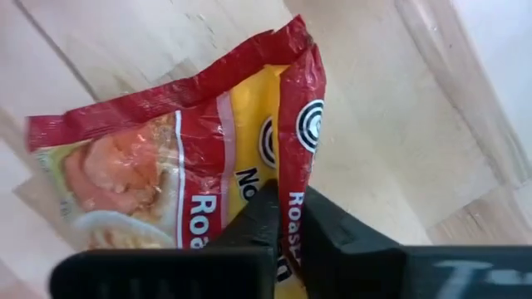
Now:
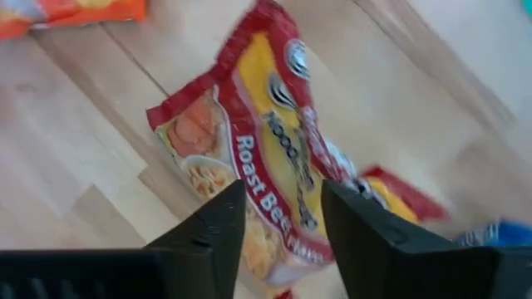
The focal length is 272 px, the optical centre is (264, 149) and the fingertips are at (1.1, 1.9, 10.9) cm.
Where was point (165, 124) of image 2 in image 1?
[62, 146]
